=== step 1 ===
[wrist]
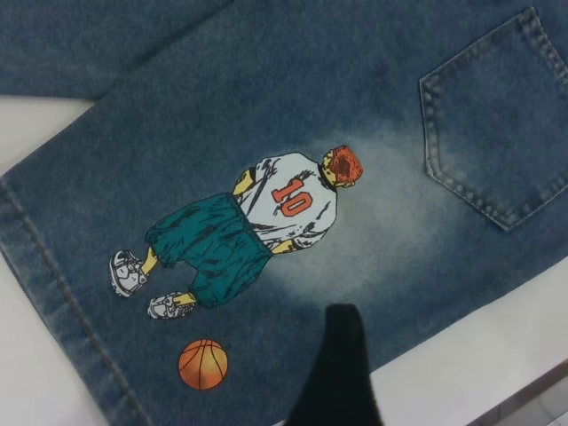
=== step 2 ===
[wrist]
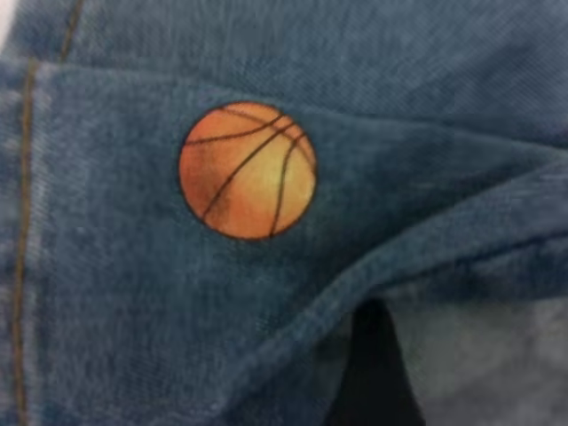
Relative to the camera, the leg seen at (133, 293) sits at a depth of 5 inches.
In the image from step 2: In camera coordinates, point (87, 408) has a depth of 5 inches.
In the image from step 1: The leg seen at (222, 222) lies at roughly 12 inches from the camera.
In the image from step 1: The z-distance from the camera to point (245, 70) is 12 inches.
